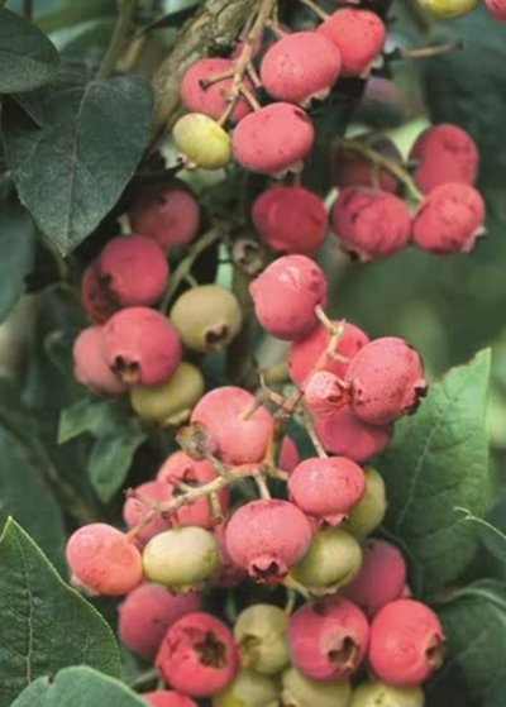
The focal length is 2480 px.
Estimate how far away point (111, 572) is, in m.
0.377
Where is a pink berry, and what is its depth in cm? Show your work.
Location: (405, 643)
Edge pixels: (400, 686), (410, 600)
Span in the image = sqrt((410 - 400)^2 + (686 - 600)^2) = 87 px
True span ≈ 1.4 cm
Distance = focal length * true span / span in the image = 2480 * 1.4 / 87 = 39.9 cm
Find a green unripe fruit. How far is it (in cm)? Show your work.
Location: (181, 558)
Edge pixels: (144, 567), (218, 549)
Span in the image = sqrt((218 - 144)^2 + (567 - 549)^2) = 76 px
True span ≈ 1.1 cm
Distance = focal length * true span / span in the image = 2480 * 1.1 / 76 = 35.9 cm
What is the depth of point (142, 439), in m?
0.447
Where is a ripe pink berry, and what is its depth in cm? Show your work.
Location: (289, 296)
Edge pixels: (278, 338), (300, 256)
Span in the image = sqrt((300 - 278)^2 + (338 - 256)^2) = 85 px
True span ≈ 1.3 cm
Distance = focal length * true span / span in the image = 2480 * 1.3 / 85 = 37.9 cm
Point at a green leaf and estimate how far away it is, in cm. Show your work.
Location: (442, 473)
Edge pixels: (426, 590), (457, 367)
Span in the image = sqrt((457 - 426)^2 + (590 - 367)^2) = 225 px
True span ≈ 3.8 cm
Distance = focal length * true span / span in the image = 2480 * 3.8 / 225 = 41.9 cm
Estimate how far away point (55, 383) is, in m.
0.500
